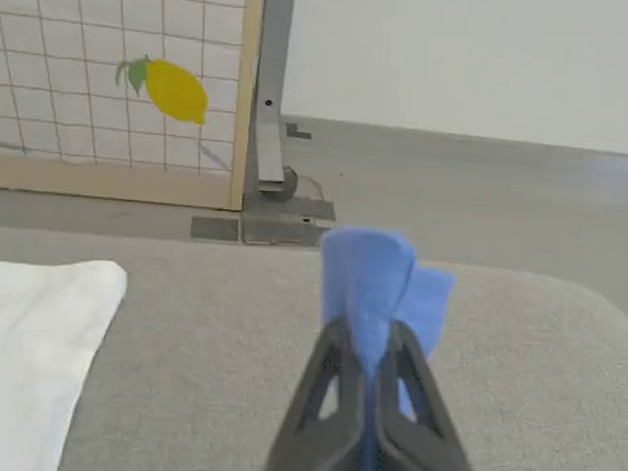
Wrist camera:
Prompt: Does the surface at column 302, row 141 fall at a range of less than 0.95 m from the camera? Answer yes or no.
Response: No.

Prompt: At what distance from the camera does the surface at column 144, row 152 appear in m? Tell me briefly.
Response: Roughly 0.943 m from the viewpoint.

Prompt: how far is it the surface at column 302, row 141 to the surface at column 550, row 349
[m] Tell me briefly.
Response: approx 0.838 m

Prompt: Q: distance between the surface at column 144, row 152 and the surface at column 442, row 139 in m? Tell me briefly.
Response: They're about 0.614 m apart.

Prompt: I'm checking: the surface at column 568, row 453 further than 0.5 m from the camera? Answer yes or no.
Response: No.

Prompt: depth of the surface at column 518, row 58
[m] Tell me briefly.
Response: Close to 1.063 m.

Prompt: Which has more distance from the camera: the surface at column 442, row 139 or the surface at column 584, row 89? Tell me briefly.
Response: Probably the surface at column 442, row 139.

